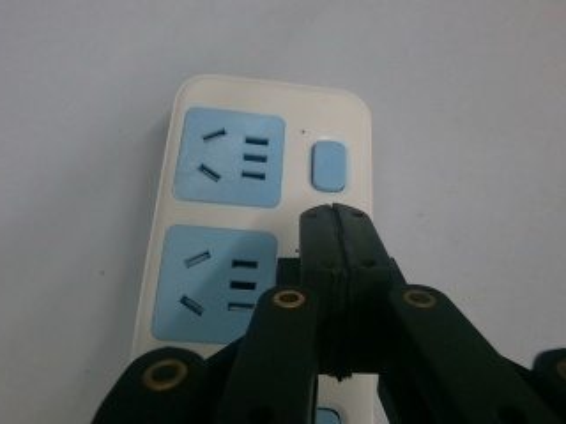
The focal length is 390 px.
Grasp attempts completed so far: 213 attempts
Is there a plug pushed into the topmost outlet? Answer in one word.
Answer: No
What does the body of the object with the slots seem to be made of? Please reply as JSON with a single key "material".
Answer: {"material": "plastic"}
How far is it from the blue socket at (218, 283) over to the blue switch at (329, 165)? No need to be exact.
Answer: 5 cm.
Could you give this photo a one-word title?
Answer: Outlets
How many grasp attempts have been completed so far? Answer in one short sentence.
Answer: So far, 213 grasp attempts have been completed.
